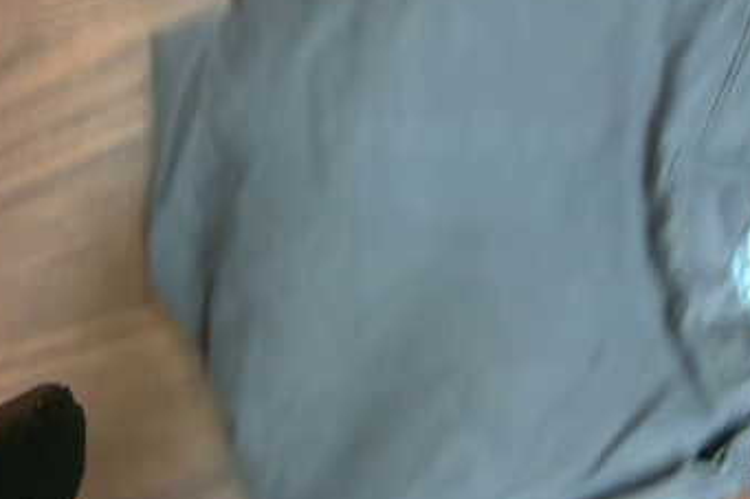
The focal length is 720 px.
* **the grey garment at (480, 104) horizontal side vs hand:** right
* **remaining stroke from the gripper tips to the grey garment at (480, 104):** 18.8 centimetres
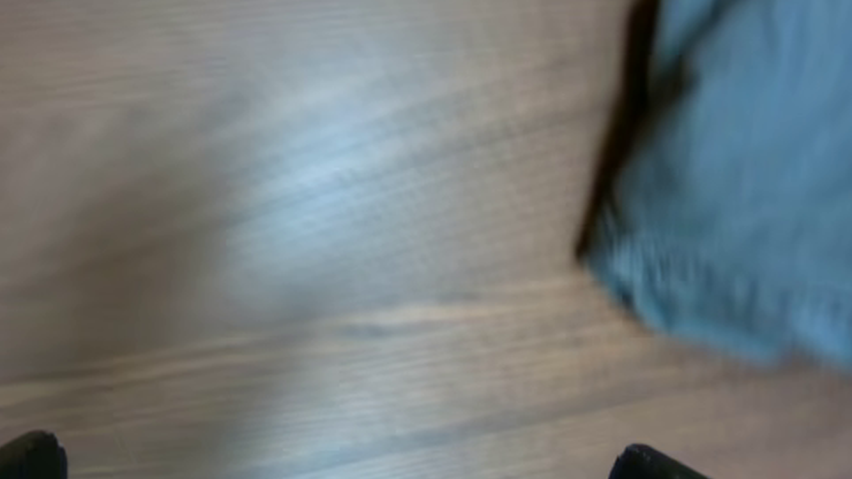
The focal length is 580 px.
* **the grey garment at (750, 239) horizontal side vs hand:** right
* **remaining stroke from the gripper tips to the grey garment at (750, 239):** 20.6 centimetres
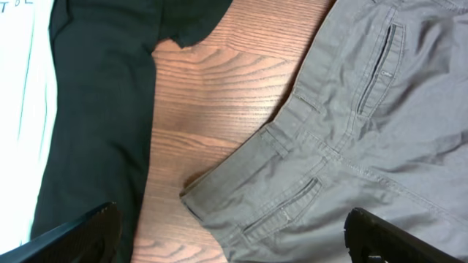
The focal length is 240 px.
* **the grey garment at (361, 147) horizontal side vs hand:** right
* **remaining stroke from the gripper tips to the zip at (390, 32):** 28.7 centimetres
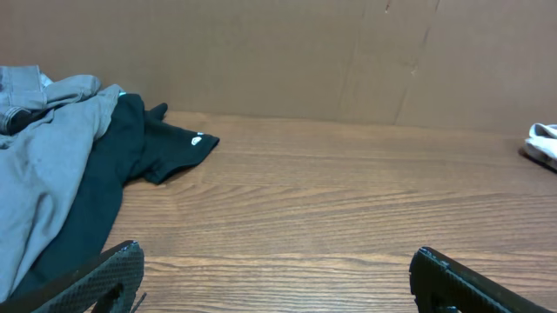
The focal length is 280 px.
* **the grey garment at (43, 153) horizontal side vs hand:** left
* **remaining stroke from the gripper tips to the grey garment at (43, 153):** 22.4 centimetres
